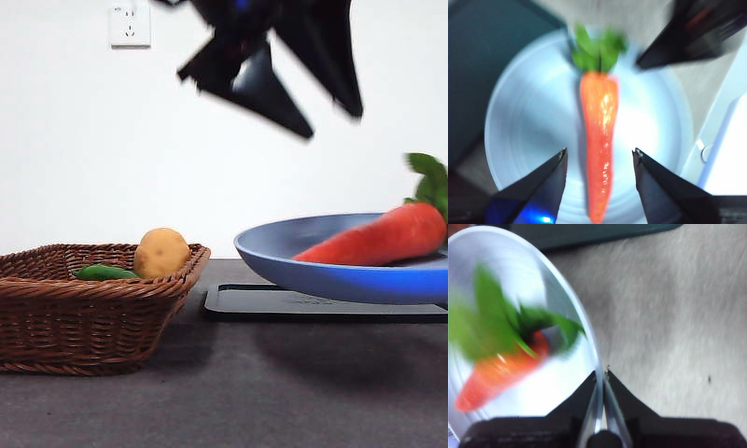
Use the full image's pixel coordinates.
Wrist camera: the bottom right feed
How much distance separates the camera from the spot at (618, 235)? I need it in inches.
~7.8 in
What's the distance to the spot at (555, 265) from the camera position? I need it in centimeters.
~23.7 cm
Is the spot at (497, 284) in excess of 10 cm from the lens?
Yes
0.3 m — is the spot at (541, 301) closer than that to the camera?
Yes
